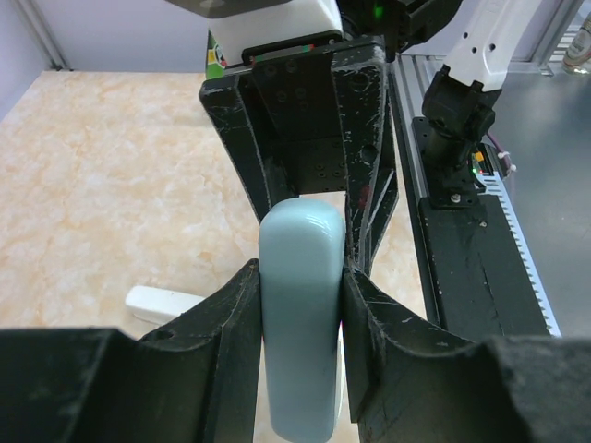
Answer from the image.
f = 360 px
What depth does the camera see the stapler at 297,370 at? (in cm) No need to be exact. About 14 cm.
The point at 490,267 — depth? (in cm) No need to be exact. About 45 cm.
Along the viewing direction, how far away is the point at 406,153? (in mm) About 590 mm.
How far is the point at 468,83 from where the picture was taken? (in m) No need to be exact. About 0.43 m.
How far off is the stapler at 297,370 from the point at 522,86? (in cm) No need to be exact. About 77 cm.
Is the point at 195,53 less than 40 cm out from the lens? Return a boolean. False
